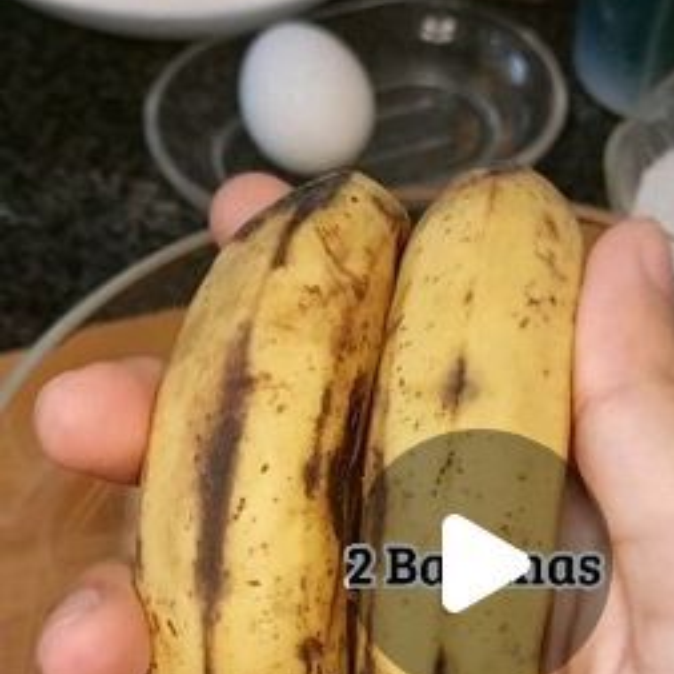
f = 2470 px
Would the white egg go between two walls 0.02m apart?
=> No
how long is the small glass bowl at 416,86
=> 0.138m
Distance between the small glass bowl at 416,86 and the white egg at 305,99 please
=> 0.067m
